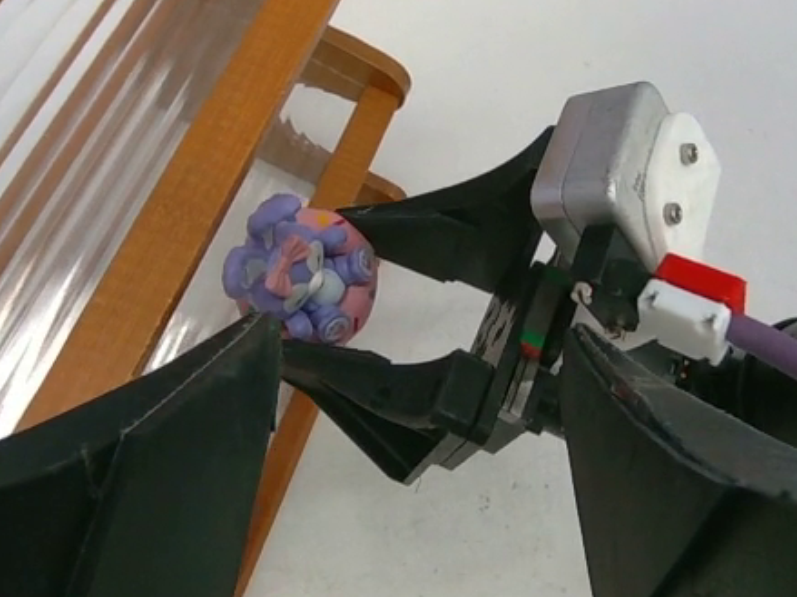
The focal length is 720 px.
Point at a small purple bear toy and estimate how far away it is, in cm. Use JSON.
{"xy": [302, 271], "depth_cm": 27.5}
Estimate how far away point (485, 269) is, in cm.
30.4
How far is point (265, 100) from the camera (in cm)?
22.1
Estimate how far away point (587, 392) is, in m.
0.12
